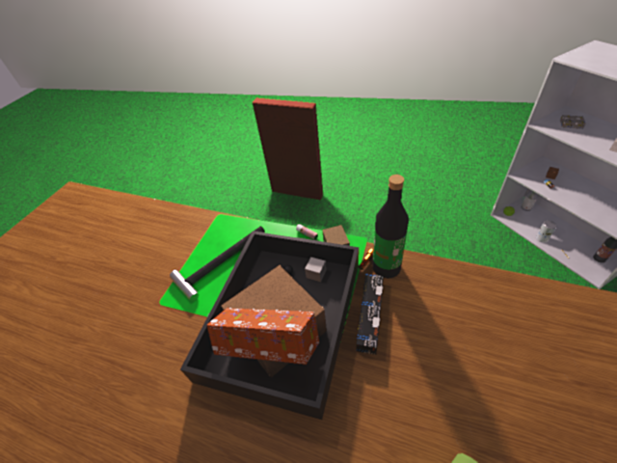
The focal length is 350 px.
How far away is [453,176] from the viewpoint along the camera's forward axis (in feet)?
8.183

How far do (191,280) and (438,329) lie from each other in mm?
640

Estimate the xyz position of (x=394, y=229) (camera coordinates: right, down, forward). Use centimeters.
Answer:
(19.3, -0.5, 78.6)

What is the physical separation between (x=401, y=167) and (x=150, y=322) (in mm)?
2160

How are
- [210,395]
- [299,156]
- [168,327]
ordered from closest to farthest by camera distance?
[210,395], [168,327], [299,156]

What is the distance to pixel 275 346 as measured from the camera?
0.669 metres

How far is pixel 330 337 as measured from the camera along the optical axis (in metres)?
0.821

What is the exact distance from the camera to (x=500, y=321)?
0.812 m

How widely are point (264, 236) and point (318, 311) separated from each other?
11.80 inches

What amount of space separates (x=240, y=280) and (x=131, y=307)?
30.2 cm

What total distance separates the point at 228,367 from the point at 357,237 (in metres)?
0.493

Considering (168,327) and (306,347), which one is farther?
(168,327)

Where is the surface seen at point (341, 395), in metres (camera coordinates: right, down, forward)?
(0.070, 0.344, 0.734)

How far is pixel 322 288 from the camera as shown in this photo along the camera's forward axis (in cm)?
91.4

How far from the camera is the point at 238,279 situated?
36.04 inches

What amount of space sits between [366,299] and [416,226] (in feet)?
4.842

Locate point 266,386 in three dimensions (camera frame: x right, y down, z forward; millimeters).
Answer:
(-91, 334, 758)

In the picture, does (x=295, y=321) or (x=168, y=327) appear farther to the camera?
(x=168, y=327)

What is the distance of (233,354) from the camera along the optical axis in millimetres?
716

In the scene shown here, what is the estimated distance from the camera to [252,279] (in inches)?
37.66

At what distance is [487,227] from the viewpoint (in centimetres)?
214.2

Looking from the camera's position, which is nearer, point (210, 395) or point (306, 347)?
point (306, 347)

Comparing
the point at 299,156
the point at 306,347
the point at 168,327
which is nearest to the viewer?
the point at 306,347
